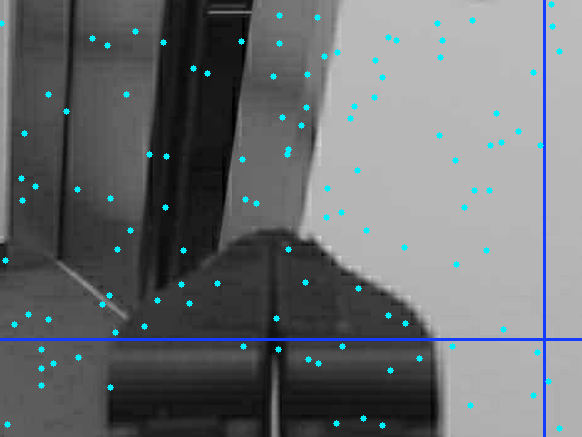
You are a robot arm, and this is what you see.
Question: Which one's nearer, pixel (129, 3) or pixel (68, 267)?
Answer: Pixel (129, 3).

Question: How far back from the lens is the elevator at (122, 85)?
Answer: 210 cm.

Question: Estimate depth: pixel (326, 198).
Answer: 133 cm.

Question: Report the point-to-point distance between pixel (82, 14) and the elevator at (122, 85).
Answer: 23 cm.

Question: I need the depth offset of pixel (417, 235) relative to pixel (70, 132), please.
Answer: -109 cm.

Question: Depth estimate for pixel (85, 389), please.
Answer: 192 cm.

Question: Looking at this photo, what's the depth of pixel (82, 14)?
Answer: 216 cm.

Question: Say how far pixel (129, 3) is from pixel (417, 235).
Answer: 113 cm.

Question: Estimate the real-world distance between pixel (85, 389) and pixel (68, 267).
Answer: 60 cm.

